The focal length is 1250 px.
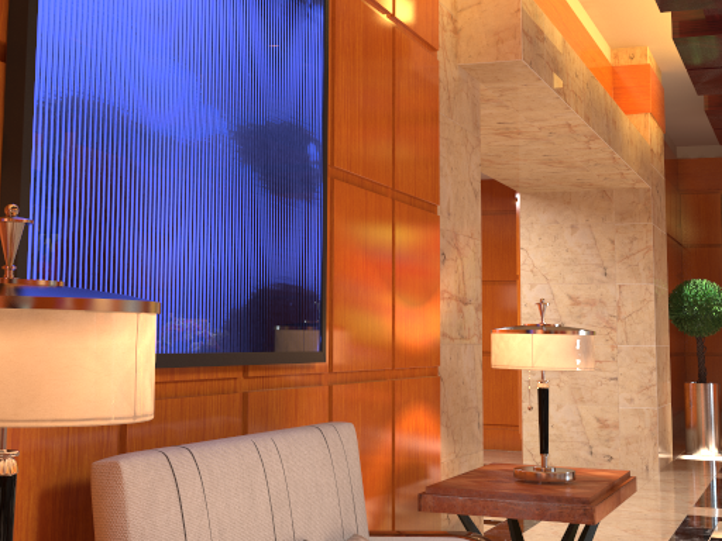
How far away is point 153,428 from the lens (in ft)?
11.4

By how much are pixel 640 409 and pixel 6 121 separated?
10.5 meters

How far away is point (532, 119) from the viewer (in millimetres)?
8703

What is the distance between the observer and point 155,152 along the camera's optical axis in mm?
3395

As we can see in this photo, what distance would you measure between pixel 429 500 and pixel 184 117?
243 centimetres

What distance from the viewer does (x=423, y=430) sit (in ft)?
19.8

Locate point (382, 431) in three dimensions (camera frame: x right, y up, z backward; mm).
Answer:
(87, -684, -5448)

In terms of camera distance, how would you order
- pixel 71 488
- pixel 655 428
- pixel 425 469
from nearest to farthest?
pixel 71 488, pixel 425 469, pixel 655 428

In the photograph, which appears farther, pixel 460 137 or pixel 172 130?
pixel 460 137

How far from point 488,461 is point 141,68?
33.6 ft

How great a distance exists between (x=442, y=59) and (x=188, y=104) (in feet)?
10.7

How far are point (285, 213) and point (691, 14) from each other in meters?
5.23

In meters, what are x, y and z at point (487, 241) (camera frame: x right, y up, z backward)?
(1.43, 0.34, -14.51)

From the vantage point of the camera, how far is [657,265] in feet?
42.6

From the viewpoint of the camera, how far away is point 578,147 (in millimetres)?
9981

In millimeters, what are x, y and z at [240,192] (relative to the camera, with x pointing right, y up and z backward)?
(-381, 247, -3933)

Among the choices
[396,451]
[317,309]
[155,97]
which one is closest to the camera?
[155,97]

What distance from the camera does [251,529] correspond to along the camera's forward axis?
133 inches

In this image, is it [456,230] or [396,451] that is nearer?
[396,451]

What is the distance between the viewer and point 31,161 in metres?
2.81

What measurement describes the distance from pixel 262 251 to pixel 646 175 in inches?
346

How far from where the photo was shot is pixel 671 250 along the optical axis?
17836mm

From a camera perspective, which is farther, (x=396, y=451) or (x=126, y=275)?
(x=396, y=451)
